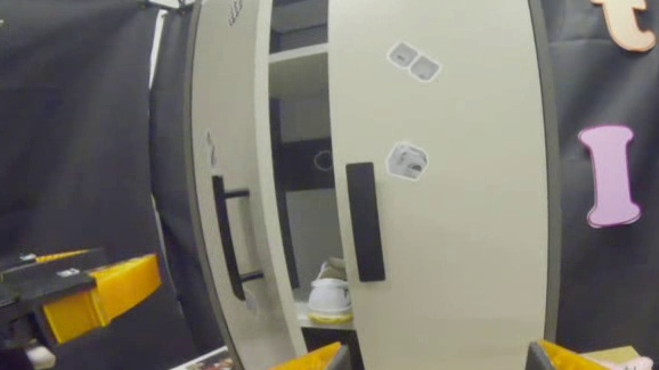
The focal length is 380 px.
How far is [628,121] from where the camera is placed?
753 mm

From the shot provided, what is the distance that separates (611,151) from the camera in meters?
0.782

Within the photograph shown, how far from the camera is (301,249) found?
839 millimetres

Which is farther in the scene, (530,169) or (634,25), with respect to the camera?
(634,25)

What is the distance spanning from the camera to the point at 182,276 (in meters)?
1.338

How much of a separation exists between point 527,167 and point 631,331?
3.095 ft

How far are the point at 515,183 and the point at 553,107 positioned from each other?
0.391 feet

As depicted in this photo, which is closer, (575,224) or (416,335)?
(416,335)

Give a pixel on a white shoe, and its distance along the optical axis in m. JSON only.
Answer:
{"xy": [328, 297], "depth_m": 0.513}

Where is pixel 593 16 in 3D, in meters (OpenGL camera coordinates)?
(0.736, 0.615, -0.772)

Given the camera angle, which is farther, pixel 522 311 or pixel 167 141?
pixel 167 141

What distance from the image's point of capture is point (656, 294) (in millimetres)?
712

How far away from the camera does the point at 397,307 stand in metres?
0.410

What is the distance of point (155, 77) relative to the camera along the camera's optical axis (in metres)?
1.347

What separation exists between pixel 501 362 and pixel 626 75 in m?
0.962

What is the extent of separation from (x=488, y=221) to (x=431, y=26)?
274mm

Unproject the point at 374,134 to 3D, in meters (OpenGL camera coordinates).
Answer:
(0.049, 0.064, -0.402)

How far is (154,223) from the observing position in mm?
1315
